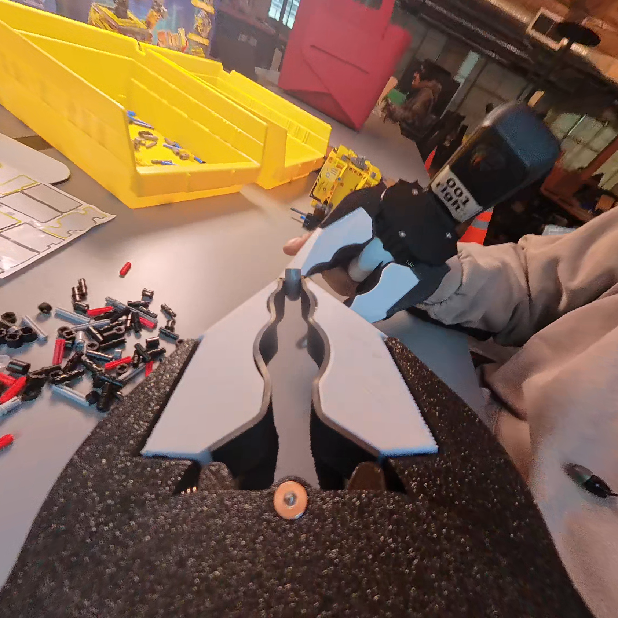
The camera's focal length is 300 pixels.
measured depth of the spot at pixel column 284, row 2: 2329mm
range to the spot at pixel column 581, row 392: 245mm
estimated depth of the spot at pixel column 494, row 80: 5149mm
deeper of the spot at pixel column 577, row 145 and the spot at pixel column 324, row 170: The spot at pixel column 577, row 145
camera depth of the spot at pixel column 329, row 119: 1007mm
